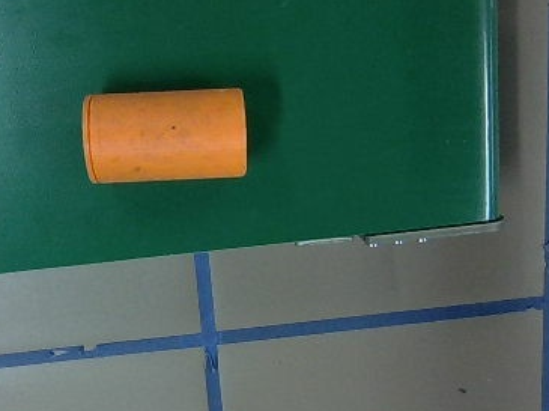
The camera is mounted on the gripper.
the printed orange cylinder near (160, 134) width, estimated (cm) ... 4.4
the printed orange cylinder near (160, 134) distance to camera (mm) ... 343
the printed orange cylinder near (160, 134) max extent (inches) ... 3.1
